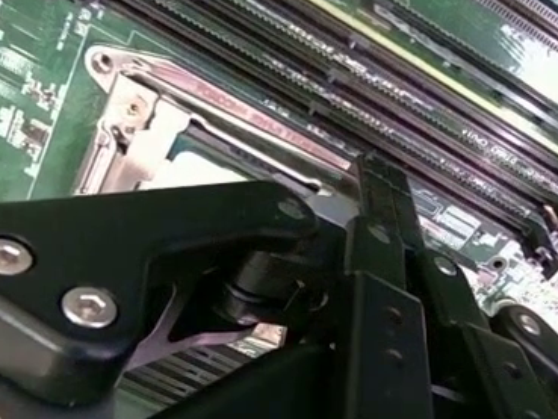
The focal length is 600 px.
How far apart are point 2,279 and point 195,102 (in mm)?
97

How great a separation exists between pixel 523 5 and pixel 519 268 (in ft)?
0.260

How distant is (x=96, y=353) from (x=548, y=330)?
3.50 inches

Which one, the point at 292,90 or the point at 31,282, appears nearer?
the point at 31,282

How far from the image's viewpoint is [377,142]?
16.1 cm

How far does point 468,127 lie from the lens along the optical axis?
155 millimetres

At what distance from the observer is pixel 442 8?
0.468 ft

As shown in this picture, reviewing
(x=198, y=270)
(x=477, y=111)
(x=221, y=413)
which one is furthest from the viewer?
(x=477, y=111)

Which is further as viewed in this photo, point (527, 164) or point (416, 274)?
point (527, 164)

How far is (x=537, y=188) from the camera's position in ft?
0.523

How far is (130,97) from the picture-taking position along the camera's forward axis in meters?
0.162

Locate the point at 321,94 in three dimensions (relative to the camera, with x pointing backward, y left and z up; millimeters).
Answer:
(-156, -11, 30)

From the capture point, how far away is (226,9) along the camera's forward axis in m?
0.149

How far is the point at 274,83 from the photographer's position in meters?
0.156

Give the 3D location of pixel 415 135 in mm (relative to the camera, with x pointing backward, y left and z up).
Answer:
(-157, -36, 20)

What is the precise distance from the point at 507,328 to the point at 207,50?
0.099m

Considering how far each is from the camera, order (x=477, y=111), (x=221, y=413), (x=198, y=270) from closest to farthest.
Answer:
(x=221, y=413) < (x=198, y=270) < (x=477, y=111)

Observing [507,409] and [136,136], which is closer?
[507,409]

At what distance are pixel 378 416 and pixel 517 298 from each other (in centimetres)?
12.8

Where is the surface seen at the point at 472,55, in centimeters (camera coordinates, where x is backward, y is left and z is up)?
(-14.7, -4.8, 3.8)

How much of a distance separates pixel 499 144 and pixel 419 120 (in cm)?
2.3

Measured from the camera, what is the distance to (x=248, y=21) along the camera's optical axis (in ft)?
0.490

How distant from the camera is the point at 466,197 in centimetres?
16.3
